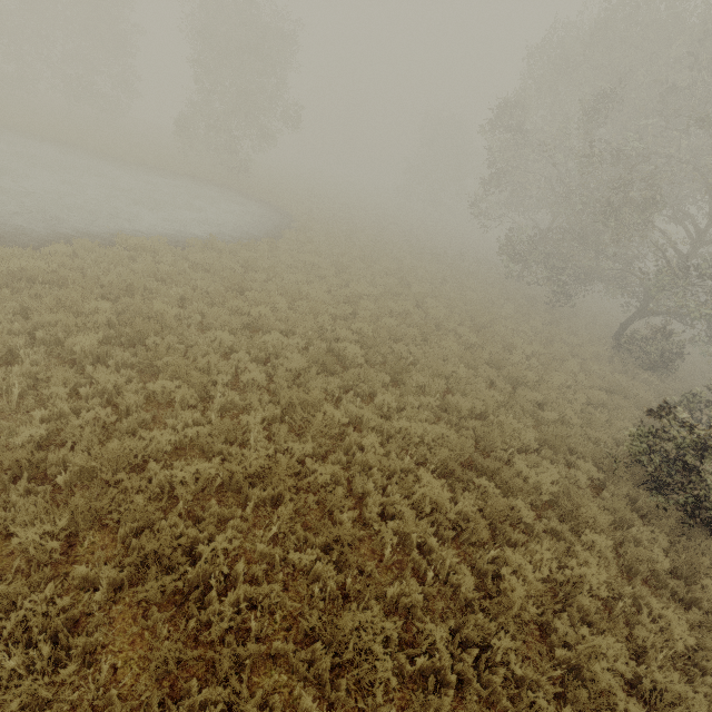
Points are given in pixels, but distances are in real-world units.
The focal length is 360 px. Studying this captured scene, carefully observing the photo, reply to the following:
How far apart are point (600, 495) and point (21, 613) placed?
9.72 m

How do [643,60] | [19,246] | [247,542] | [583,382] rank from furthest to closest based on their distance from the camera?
[643,60], [583,382], [19,246], [247,542]

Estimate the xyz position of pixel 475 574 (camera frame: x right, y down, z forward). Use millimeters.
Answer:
(1842, 3368, 5484)

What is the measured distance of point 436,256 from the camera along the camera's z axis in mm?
24844

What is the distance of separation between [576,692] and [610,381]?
12176 millimetres

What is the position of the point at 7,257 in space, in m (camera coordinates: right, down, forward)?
(-7.85, -2.22, 8.02)

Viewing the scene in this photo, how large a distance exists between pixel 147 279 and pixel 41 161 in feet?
48.5

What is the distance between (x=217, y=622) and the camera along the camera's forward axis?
3.97 m

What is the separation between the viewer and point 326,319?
10.8 metres

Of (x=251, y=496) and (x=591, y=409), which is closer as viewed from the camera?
(x=251, y=496)

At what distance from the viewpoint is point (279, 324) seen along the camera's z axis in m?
9.72

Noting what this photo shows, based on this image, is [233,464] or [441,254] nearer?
[233,464]

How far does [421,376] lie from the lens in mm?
9797

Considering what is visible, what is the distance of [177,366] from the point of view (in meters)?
6.78

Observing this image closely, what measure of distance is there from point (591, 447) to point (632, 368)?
995 centimetres

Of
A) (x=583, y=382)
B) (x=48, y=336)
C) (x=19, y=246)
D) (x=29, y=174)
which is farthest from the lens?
(x=29, y=174)

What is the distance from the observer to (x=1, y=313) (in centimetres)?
698

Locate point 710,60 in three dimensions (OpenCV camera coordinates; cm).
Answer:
(1334, -1112, 1341)

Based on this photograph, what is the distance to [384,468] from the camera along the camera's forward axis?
6.59 meters

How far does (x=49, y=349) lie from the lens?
666cm

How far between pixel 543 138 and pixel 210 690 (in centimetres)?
2881

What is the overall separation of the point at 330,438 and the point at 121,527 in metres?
3.64

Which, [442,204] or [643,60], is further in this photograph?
[442,204]
